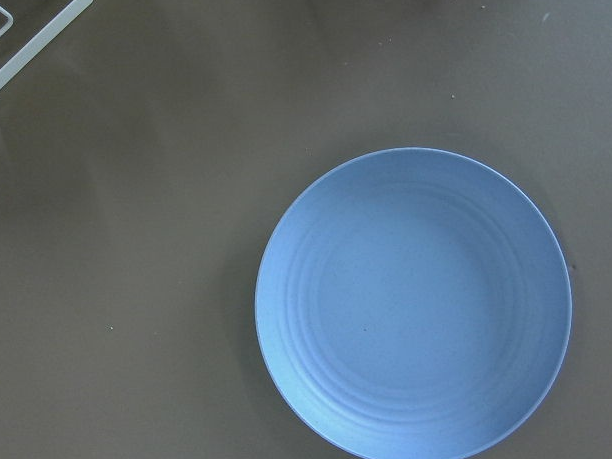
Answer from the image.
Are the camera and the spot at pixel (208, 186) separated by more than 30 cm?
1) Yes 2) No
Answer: 1) Yes
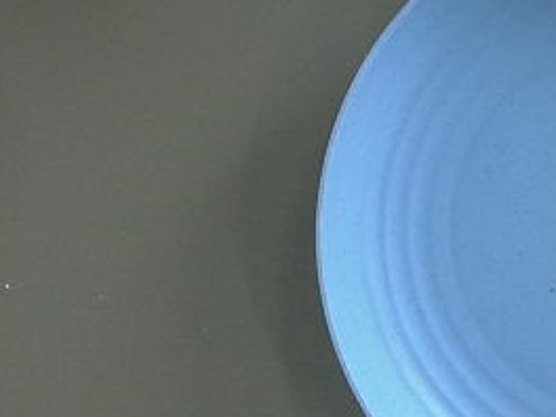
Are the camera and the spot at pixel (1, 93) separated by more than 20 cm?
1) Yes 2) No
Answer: 1) Yes
